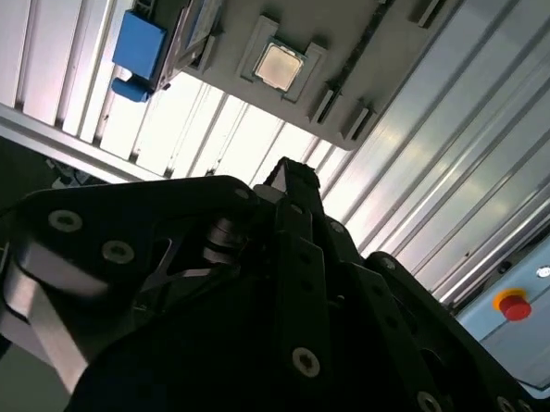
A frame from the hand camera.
Q: Depth to the red button at [513, 305], please. (Unit: millimetres) Answer in a sentence.
A: Looking through the camera, the red button at [513, 305] is about 405 mm away.
Q: Camera-wise, the blue caddy at [142, 44] or the small square processor chip at [279, 67], which is closer? Answer in a sentence.
A: Between the blue caddy at [142, 44] and the small square processor chip at [279, 67], the one more in the foreground is the blue caddy.
Q: What depth would a depth sensor at the camera report for the spot at [497, 188], in millimetres? Answer in a sentence.
A: The camera is separated from the spot at [497, 188] by 396 mm.
Q: What's the depth to the spot at [134, 51], in millimetres? Answer in a sentence.
A: The depth of the spot at [134, 51] is 180 mm.
Q: How far off is the spot at [37, 290] from whoever took this picture, in millimetres? Answer in a sentence.
A: The spot at [37, 290] appears at a camera distance of 71 mm.
